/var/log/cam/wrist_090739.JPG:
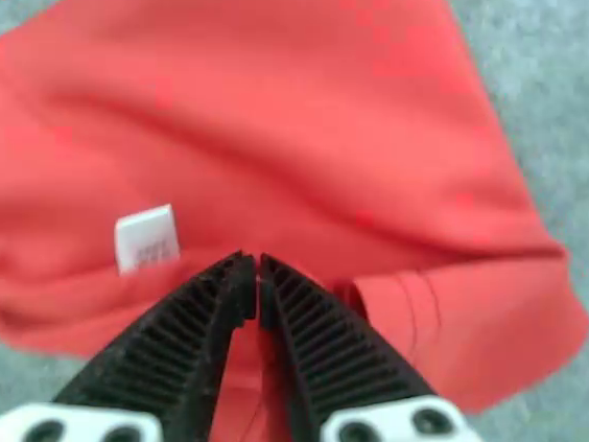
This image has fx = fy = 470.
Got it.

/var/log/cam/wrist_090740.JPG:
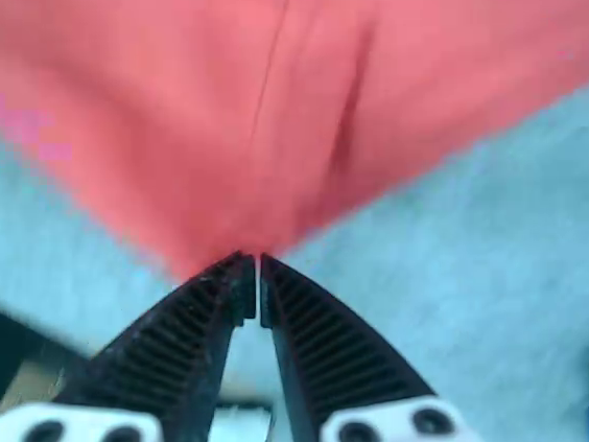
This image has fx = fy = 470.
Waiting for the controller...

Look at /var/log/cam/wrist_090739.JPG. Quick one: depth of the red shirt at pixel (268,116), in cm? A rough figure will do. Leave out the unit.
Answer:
13
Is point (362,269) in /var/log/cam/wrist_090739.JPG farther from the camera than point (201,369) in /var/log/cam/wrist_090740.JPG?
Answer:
Yes.
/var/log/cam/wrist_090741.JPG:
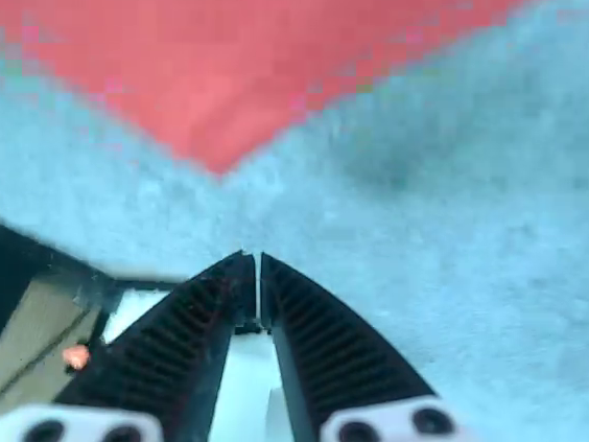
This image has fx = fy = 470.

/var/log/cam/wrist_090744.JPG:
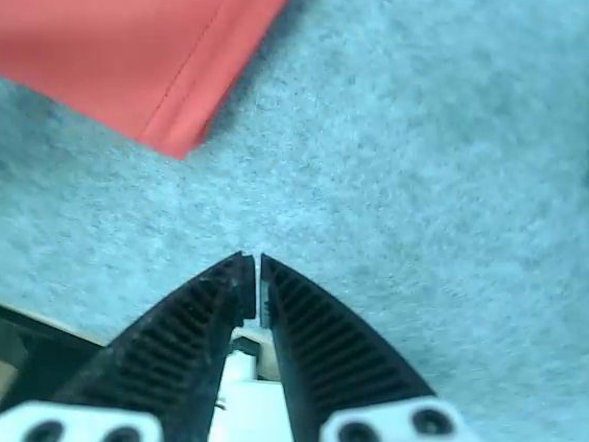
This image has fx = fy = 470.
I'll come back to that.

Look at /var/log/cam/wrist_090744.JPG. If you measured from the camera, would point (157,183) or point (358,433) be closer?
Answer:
point (358,433)
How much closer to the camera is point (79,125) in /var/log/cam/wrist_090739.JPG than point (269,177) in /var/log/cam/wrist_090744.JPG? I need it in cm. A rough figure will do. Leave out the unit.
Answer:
7
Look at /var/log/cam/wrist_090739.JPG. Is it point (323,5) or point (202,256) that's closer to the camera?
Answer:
point (323,5)
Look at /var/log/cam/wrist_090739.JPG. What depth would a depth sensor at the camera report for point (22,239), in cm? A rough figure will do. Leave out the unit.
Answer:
14
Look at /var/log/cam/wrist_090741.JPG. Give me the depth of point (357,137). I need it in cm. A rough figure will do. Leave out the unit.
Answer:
13
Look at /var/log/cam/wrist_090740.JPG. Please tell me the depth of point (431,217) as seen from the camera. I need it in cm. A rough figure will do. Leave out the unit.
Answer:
16
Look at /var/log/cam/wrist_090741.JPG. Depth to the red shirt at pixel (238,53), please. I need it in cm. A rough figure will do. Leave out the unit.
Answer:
11
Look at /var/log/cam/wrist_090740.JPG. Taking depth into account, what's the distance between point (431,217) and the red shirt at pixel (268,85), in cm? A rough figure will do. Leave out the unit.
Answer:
7
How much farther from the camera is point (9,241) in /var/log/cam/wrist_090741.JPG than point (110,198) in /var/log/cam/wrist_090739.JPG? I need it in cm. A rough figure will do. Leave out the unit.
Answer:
7
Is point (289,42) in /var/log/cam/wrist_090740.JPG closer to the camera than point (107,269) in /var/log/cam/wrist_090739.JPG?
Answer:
Yes.
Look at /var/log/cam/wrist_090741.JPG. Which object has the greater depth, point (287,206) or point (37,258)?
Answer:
point (37,258)
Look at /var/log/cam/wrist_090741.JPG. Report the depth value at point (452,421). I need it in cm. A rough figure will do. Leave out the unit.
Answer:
8
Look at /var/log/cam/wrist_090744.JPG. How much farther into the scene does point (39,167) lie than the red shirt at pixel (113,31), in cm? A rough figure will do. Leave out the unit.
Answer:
3
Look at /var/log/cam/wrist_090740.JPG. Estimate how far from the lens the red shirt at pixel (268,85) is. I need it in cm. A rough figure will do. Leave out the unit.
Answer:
13
